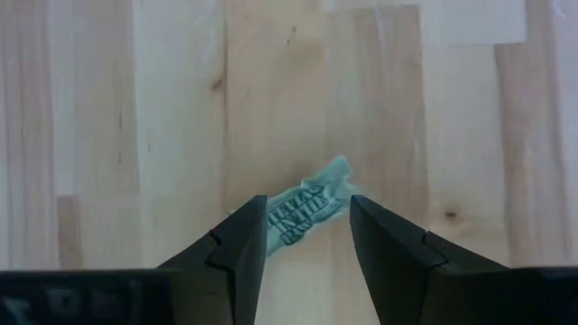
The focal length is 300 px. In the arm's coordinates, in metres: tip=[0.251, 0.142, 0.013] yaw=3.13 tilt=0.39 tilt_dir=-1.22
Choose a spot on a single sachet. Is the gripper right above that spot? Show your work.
Single sachet: at (307, 209)
Where the gripper would land: (316, 206)
Offset right in the image ≈ -0.003 m
Offset up in the image ≈ -0.002 m
Image right, in the arm's axes = (cos(yaw), sin(yaw)) = (cos(3.13), sin(3.13)) = (-1.000, 0.012)
Image up, in the arm's axes = (-sin(yaw), cos(yaw)) = (-0.012, -1.000)
Move = offset right × image right + offset up × image up = -0.003 × (-1.000, 0.012) + (-0.002) × (-0.012, -1.000) = (0.003, 0.002) m
Goal = tip + move = (0.251, 0.142) + (0.003, 0.002) = (0.254, 0.144) m
Distance to move = √(0.003² + 0.002²) = 0.004 m
Lined up (within 0.02 m)? 0.004 < 0.02, so yes
